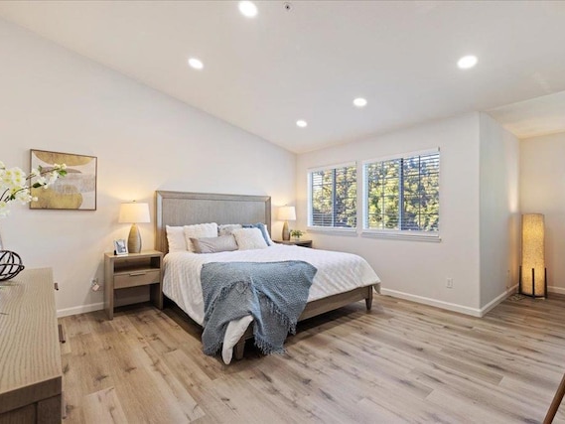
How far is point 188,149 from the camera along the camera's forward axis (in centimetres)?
450

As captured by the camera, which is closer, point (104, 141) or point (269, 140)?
point (104, 141)

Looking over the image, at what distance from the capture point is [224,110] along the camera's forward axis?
14.8 feet

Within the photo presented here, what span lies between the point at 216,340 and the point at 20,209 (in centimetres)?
264

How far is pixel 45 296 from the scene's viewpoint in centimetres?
140

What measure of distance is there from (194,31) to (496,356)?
158 inches

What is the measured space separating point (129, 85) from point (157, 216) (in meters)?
1.75

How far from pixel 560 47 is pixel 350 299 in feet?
9.87

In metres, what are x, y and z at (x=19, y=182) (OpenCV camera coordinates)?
(-1.42, -0.16, 1.69)

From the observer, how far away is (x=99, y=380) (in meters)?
2.23

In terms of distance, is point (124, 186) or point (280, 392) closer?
point (280, 392)

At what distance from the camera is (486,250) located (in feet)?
11.5

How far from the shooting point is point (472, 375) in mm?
2182

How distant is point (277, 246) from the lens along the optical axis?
4.53 meters

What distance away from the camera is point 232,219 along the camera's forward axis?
16.1 feet

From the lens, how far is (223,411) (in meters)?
1.86

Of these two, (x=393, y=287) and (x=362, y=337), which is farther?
(x=393, y=287)

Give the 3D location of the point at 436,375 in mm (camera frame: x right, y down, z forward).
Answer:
(1158, 1228, 2193)

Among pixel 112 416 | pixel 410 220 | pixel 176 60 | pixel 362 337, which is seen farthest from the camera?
pixel 410 220

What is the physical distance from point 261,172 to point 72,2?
3192 millimetres

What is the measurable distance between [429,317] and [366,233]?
1.52 m

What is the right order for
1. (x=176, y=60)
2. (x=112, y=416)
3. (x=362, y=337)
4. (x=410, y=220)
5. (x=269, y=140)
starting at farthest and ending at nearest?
(x=269, y=140)
(x=410, y=220)
(x=176, y=60)
(x=362, y=337)
(x=112, y=416)

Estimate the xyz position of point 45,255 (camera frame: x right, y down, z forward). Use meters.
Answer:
(-2.64, 0.49, 3.46)
